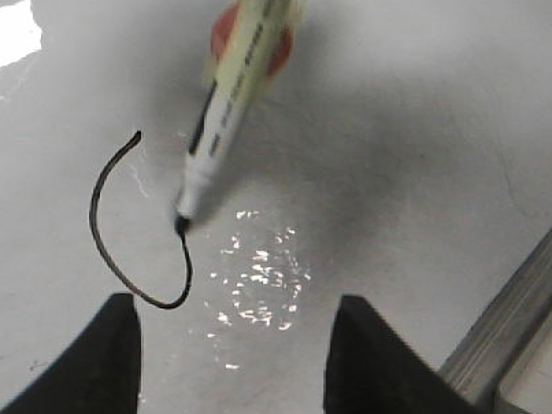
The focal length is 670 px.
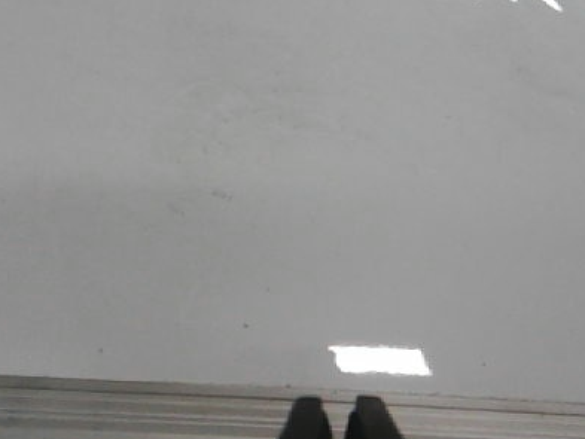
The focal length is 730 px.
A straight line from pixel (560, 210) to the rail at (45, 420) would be 5.6 inches long.
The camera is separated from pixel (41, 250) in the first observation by 8.9 inches.
